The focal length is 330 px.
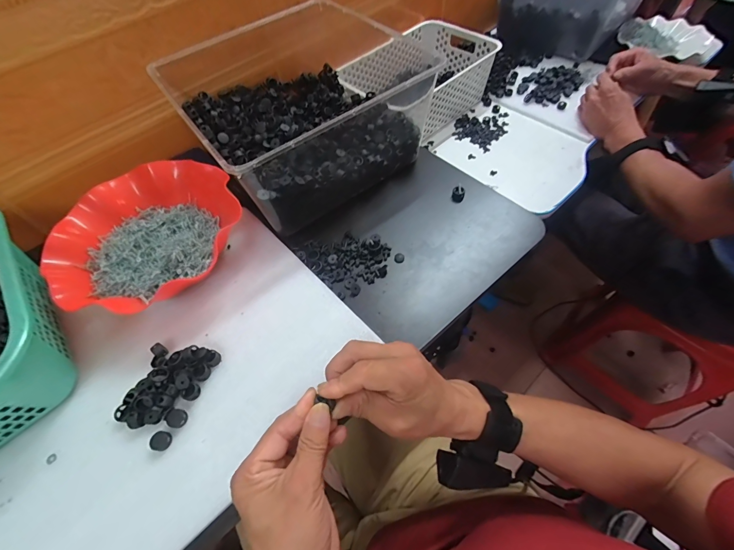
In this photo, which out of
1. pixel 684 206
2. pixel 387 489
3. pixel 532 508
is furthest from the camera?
pixel 684 206

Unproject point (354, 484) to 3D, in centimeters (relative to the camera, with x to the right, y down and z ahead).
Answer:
(-1.9, 30.5, 47.9)

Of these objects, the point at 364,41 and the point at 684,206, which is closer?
the point at 684,206

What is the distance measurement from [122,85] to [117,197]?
17.0 centimetres

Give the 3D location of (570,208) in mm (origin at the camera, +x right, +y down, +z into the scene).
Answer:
(473, -155, 765)

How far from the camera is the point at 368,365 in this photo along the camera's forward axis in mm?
263

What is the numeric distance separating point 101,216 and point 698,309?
1.000 meters

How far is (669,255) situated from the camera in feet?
1.976

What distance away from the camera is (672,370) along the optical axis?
105.3 centimetres

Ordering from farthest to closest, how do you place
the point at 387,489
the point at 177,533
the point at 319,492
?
the point at 387,489 → the point at 177,533 → the point at 319,492

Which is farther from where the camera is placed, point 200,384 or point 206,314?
point 206,314

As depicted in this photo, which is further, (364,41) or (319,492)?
(364,41)

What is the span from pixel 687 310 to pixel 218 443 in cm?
83.3

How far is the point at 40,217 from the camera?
0.496 metres

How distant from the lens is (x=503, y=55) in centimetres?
85.4

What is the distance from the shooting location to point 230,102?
1.747 feet

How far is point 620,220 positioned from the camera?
706 millimetres

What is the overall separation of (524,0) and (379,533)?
1.151 meters

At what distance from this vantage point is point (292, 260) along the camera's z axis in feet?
1.398

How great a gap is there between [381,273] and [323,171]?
0.506 ft

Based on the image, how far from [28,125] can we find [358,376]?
55.5 cm

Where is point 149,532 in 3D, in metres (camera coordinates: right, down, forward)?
(-0.196, 0.232, 0.297)

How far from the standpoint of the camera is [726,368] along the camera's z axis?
68.0cm
